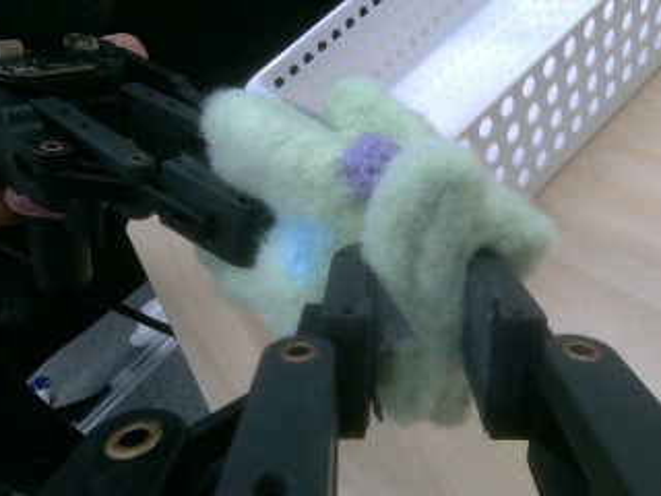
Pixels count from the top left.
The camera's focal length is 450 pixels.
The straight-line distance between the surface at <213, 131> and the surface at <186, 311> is 23.4 centimeters.
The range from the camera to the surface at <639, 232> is 20.2 centimeters.
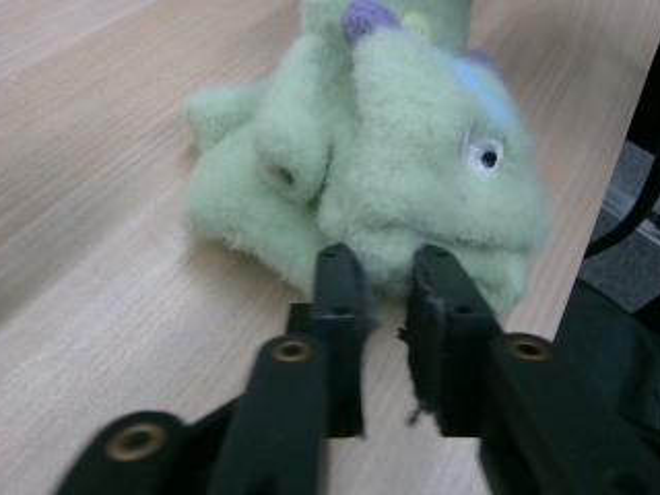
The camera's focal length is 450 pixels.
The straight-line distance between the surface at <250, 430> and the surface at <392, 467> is 7.6 centimeters.
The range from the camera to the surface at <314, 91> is 11.5 centimeters.
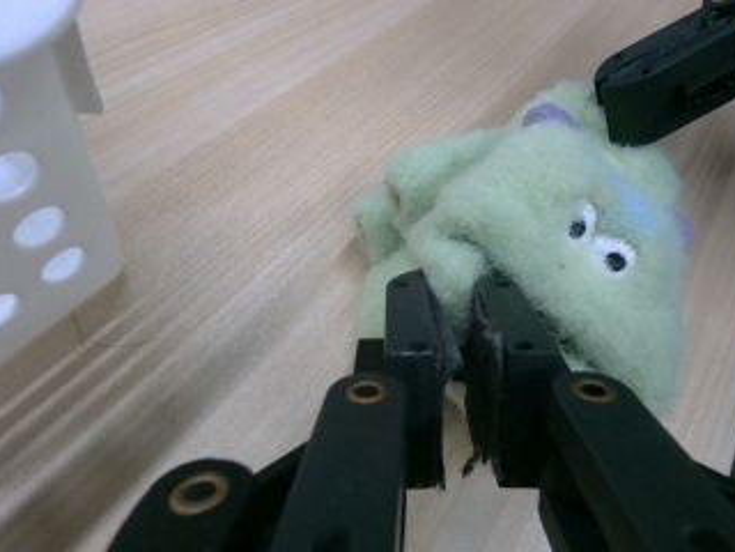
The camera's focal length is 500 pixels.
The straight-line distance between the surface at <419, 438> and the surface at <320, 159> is 11.5 centimeters.
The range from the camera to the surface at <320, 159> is 16.8 centimeters.
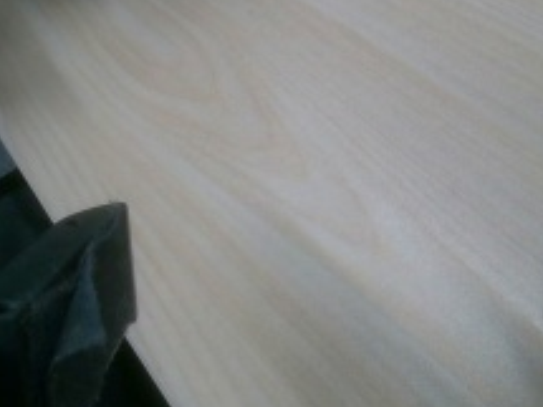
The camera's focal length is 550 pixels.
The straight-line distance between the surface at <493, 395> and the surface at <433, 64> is 9.3 centimeters.
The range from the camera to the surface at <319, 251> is 14.0 centimeters.
